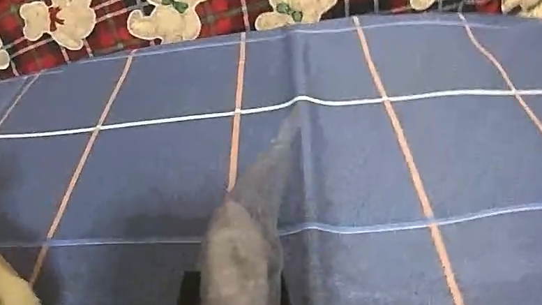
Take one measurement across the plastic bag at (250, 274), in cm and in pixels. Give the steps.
True size ~ 1.9 cm
Endpoints: (201, 269), (279, 277)
Size in pixels = sqrt((279 - 201)**2 + (277 - 269)**2) = 78 px
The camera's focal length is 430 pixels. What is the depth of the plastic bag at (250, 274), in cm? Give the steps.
Distance = focal length * true size / size in pixels = 430 * 1.9 / 78 = 10.5 cm
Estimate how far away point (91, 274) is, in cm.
17.9
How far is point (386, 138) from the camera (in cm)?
21.1
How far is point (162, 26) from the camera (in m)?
0.338
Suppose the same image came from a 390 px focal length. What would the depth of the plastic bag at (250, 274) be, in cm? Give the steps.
Distance = focal length * true size / size in pixels = 390 * 1.9 / 78 = 9.5 cm
